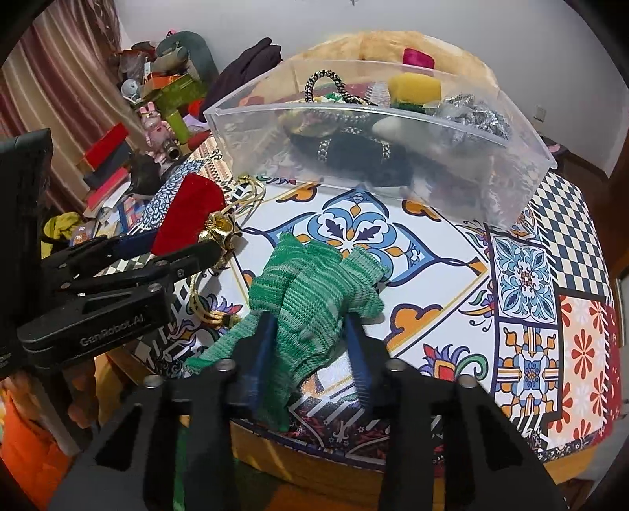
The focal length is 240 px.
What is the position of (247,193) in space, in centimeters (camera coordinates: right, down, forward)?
(-5.3, -5.9, 20.5)

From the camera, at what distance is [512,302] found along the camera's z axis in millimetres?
114

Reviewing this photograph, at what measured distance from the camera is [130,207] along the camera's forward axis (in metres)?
0.617

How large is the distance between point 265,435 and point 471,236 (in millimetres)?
182

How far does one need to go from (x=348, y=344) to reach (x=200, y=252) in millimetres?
102

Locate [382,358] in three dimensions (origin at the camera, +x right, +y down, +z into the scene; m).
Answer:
(0.028, 0.037, 0.084)

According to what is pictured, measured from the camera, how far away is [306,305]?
0.368ft

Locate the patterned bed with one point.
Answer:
(523,275)

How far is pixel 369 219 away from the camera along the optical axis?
167mm

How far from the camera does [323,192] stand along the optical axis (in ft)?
0.620

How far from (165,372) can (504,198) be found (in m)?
0.253

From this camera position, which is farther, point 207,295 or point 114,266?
point 114,266

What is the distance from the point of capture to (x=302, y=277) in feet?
0.393

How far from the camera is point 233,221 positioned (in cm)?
18.0

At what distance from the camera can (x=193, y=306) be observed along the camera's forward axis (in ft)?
0.497

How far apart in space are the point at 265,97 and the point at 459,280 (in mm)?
239

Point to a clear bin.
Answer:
(393,130)

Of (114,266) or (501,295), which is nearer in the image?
(501,295)
